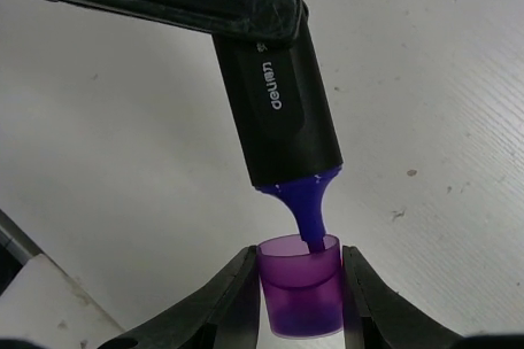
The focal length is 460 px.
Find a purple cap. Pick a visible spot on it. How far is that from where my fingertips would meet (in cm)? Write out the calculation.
Where the fingertips would meet: pixel (302, 257), depth: about 14.9 cm
Purple cap: pixel (301, 280), depth: about 13.3 cm
Ahead = object depth - fingertip depth = 13.3 - 14.9 = -1.6 cm
Right of the fingertips: about 0.0 cm
Down from the fingertips: about 0.5 cm
Distance = sqrt(ahead^2 + right^2 + down^2) = sqrt((-1.6)^2 + 0.0^2 + 0.5^2) = 1.7 cm
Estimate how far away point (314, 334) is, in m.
0.138
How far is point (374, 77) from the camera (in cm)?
28.2
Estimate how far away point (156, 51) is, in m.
0.299
